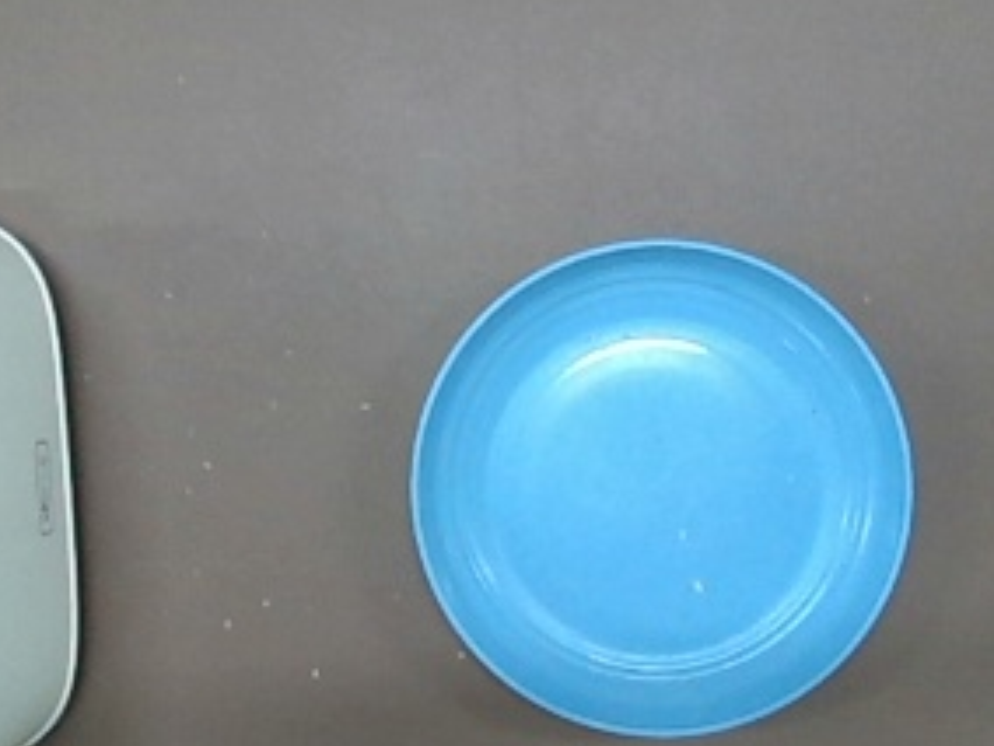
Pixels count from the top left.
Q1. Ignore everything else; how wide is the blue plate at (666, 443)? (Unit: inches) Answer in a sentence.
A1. The blue plate at (666, 443) measures 7.8 inches across.

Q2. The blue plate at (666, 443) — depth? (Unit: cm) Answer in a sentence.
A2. Seen from the camera, the blue plate at (666, 443) lies at a depth of 55.6 centimeters.

